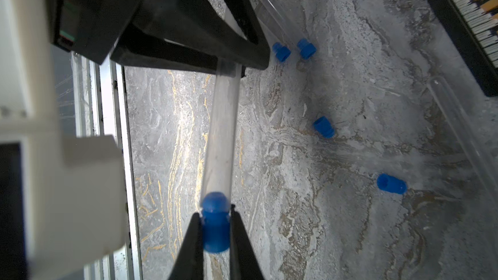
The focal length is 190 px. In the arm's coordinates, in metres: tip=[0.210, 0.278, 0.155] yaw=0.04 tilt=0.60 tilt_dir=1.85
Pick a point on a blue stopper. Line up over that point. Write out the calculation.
Blue stopper: pixel (216, 229)
Where the gripper would land: (222, 225)
Gap right in the picture ≈ -0.001 m
Gap up in the picture ≈ 0.003 m
Picture right, in the arm's axes = (cos(yaw), sin(yaw)) = (cos(0.04), sin(0.04)) = (0.999, 0.040)
Picture up, in the arm's axes = (-sin(yaw), cos(yaw)) = (-0.040, 0.999)
Move = gap right * picture right + gap up * picture up = -0.001 * (0.999, 0.040) + 0.003 * (-0.040, 0.999) = (-0.001, 0.003) m
Goal = tip + move = (0.210, 0.278) + (-0.001, 0.003) = (0.209, 0.281) m
Length of the move = sqrt((-0.001)^2 + 0.003^2) = 0.003 m
Lined up before the move (within 0.02 m)? 0.003 < 0.02, so yes
